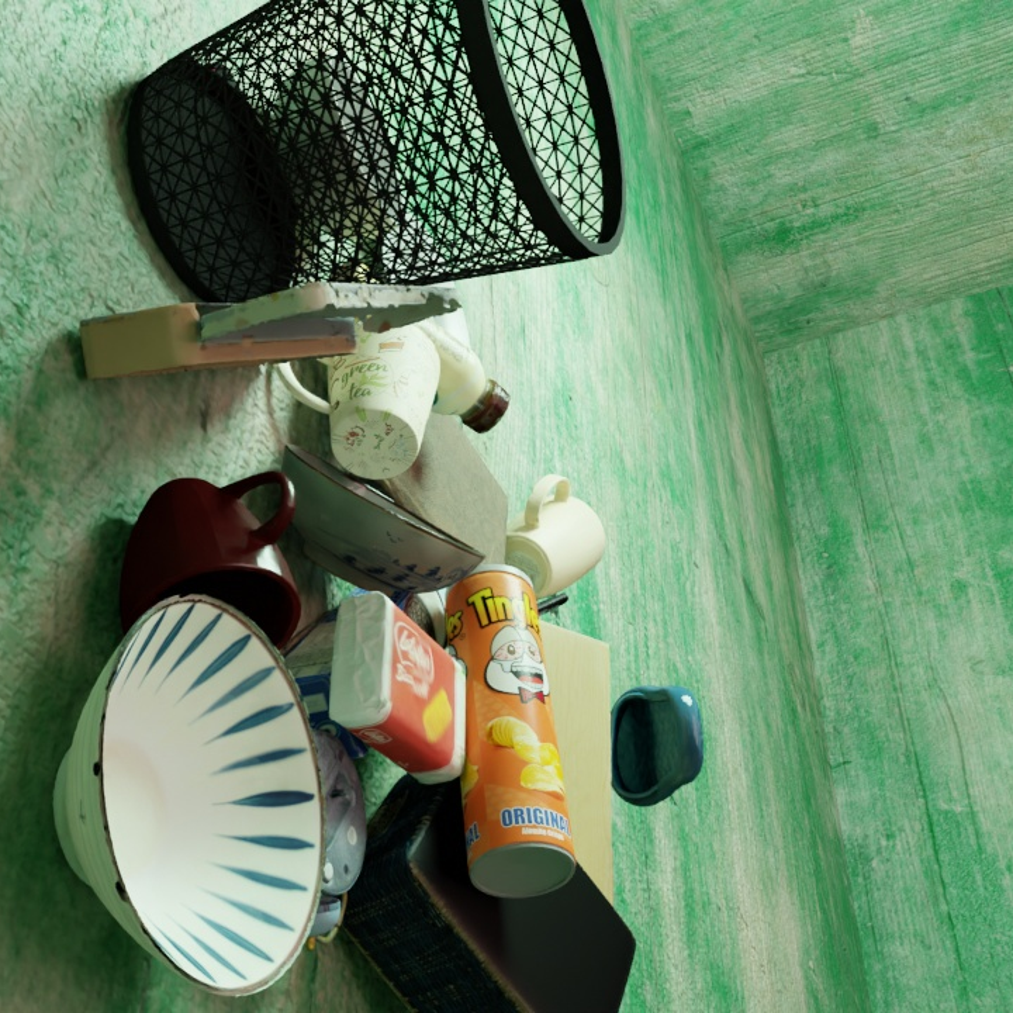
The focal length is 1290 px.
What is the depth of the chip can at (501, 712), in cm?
81.3
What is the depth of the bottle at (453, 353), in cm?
95.8
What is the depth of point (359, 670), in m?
0.807
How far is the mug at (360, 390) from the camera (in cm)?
88.7
